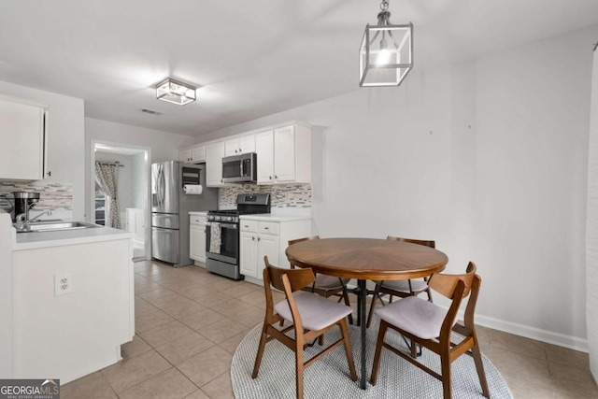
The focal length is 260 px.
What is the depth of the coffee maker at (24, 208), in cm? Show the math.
Endpoints: (25, 191), (25, 220)
True size ≈ 28.8 cm
Size in pixels = 220 − 191 = 29 px
Distance = focal length × true size ÷ size in pixels = 260 × 28.8 ÷ 29 = 258.2 cm
